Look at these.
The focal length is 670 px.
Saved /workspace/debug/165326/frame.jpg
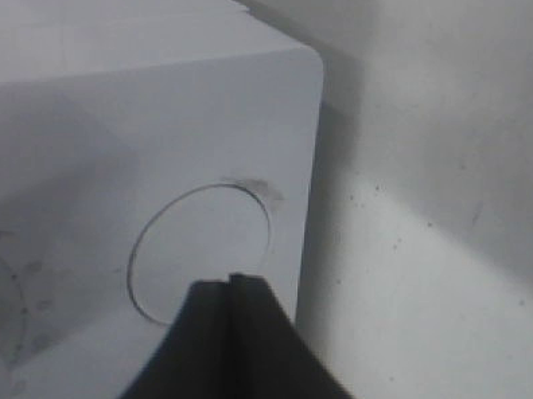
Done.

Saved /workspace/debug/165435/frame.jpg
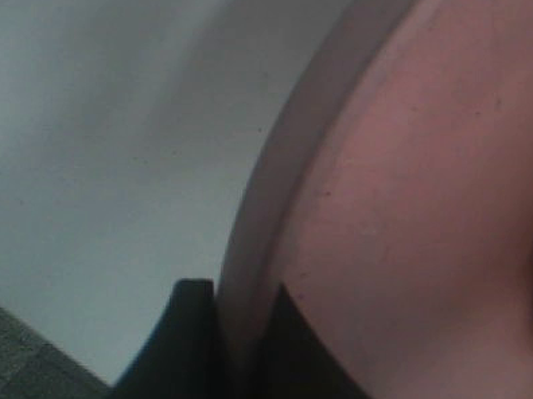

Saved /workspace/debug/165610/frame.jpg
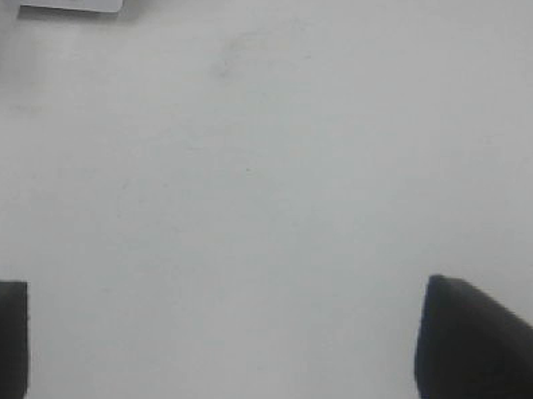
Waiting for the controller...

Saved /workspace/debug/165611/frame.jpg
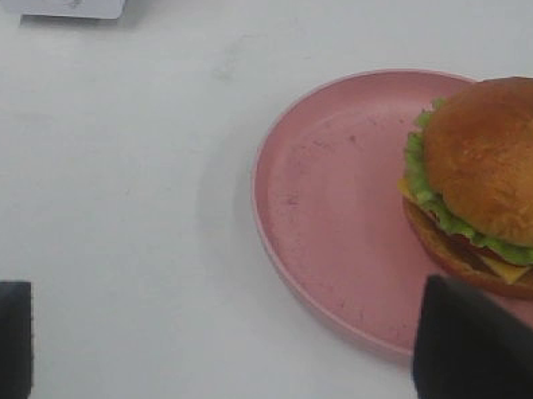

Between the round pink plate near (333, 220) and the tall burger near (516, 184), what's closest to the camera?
tall burger

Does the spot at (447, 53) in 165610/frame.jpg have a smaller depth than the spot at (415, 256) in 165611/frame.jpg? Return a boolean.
False

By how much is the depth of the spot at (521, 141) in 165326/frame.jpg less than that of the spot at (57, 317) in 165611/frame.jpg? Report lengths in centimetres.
24.8

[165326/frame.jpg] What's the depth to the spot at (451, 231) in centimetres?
14.4

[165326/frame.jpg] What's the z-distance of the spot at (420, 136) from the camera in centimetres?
14.6

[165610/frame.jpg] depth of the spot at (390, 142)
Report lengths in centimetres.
46.3

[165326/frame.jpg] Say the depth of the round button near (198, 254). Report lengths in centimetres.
14.4

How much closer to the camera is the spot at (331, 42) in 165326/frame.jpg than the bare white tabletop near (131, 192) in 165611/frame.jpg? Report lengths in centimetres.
26.1

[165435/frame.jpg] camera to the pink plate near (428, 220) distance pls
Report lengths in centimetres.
12.1

